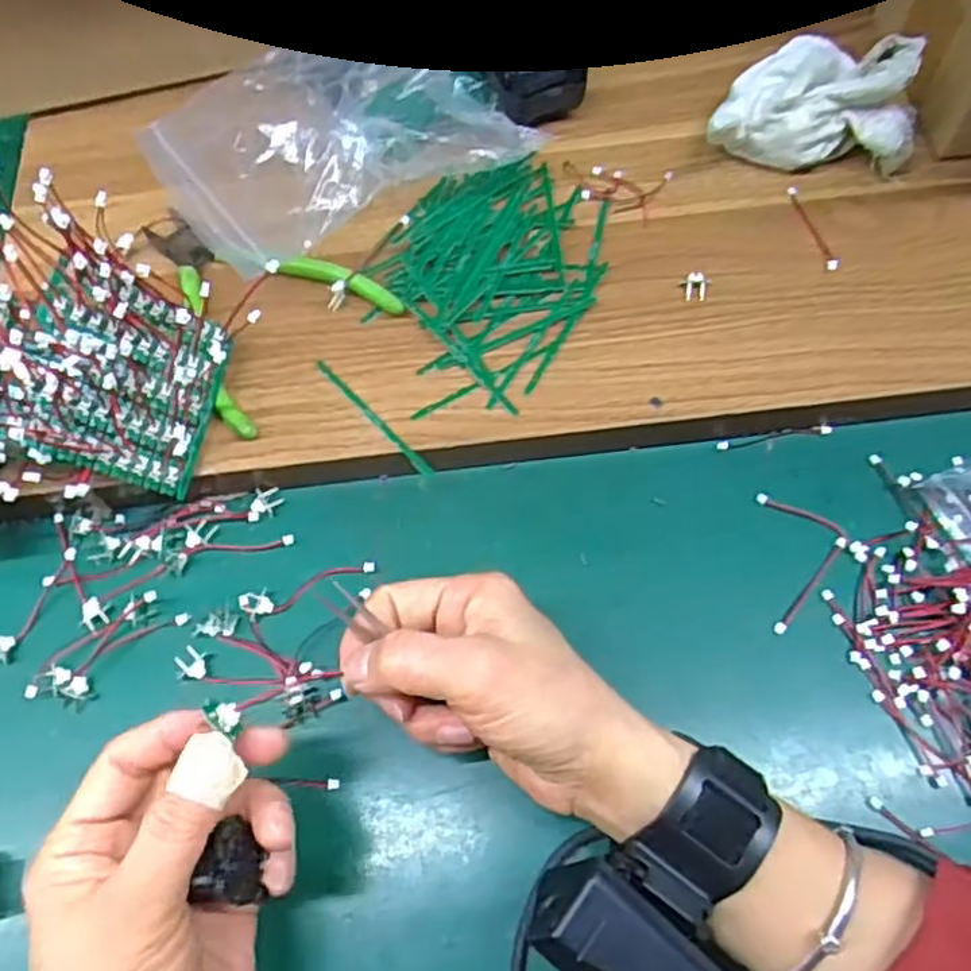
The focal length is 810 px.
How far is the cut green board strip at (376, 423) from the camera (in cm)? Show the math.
Opposite edges: (317, 362), (430, 476)
True span across the line of sight ≈ 7.8 cm
Apparent span = √((430 − 317)² + (476 − 362)²) = 161 px
Distance = focal length × true span ÷ apparent span = 810 × 7.8 ÷ 161 = 39.2 cm
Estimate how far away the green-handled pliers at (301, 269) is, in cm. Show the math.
Opposite edges: (141, 230), (406, 313)
True span across the line of sight ≈ 14.3 cm
Apparent span = √((406 − 141)² + (313 − 230)²) = 278 px
Distance = focal length × true span ÷ apparent span = 810 × 14.3 ÷ 278 = 41.7 cm
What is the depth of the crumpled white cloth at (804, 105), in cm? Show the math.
Opposite edges: (708, 121), (915, 131)
True span across the line of sight ≈ 11.0 cm
Apparent span = √((915 − 708)² + (131 − 121)²) = 207 px
Distance = focal length × true span ÷ apparent span = 810 × 11.0 ÷ 207 = 43.0 cm
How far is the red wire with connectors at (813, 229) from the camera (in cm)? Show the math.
Opposite edges: (791, 186), (836, 271)
True span across the line of sight ≈ 5.1 cm
Apparent span = √((836 − 791)² + (271 − 186)²) = 96 px
Distance = focal length × true span ÷ apparent span = 810 × 5.1 ÷ 96 = 43.0 cm
